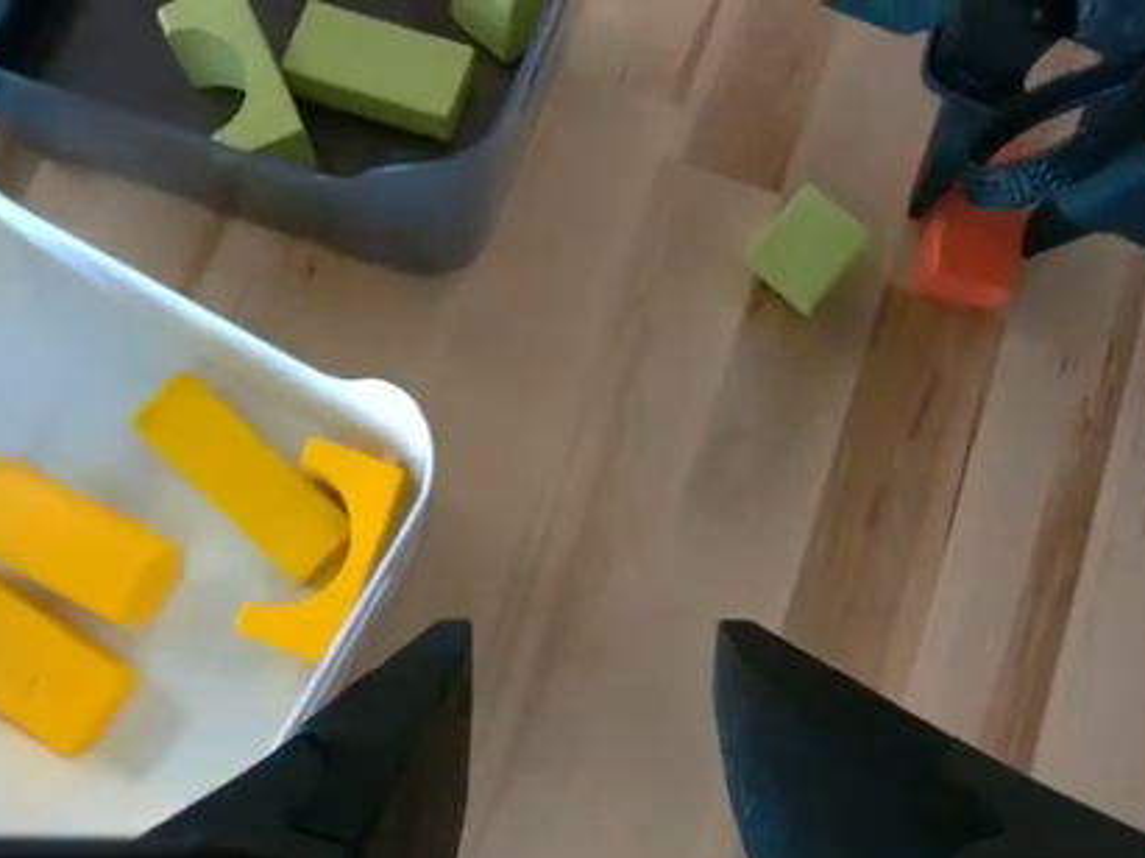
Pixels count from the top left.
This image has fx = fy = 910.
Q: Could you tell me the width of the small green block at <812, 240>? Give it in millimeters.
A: 36 millimeters
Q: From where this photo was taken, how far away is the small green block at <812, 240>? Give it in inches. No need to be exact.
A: 12 inches
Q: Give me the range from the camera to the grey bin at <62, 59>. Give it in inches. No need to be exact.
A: 13 inches
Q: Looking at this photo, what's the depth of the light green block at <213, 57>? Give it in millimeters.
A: 302 millimeters
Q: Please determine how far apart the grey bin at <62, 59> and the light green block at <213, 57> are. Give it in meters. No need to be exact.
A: 0.07 meters
